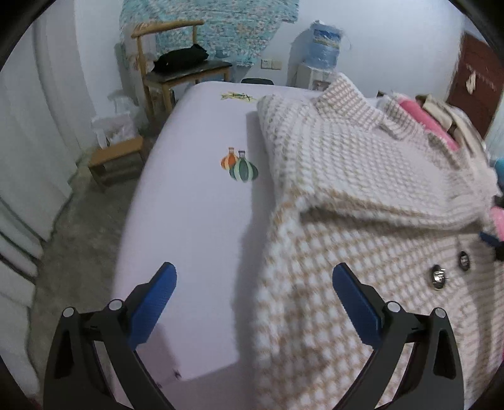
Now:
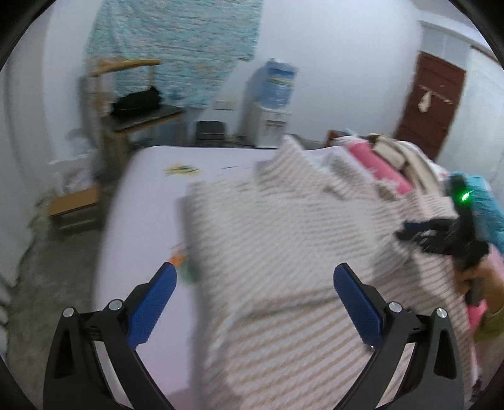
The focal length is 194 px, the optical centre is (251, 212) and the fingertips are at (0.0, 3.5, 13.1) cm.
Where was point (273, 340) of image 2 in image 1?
[344, 241]
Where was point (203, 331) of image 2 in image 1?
[267, 216]
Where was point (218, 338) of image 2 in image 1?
[286, 221]
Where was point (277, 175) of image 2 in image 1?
[334, 103]
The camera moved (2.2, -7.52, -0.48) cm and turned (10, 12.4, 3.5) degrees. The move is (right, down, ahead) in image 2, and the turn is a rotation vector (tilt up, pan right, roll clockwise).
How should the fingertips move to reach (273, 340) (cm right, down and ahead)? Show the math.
Match in image 1: (344, 241)
Lens distortion: too large to triangulate
Depth by eye ≈ 15.7 cm
Right of the camera ≈ 2.1 cm
Down from the camera ≈ 12.3 cm
From the fingertips = (right, down, depth) - fingertips = (2.1, 12.3, 15.7) - (0.0, 3.5, 13.1) = (2.1, 8.8, 2.6) cm
Would closing now pinch that exact spot? no
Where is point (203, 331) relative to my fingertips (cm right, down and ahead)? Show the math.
Match in image 1: (267, 216)
Lens distortion: too large to triangulate
Depth by eye ≈ 15.7 cm
Right of the camera ≈ -4.7 cm
Down from the camera ≈ 11.5 cm
From the fingertips = (right, down, depth) - fingertips = (-4.7, 11.5, 15.7) - (0.0, 3.5, 13.1) = (-4.7, 8.0, 2.6) cm
Would closing now pinch that exact spot? no
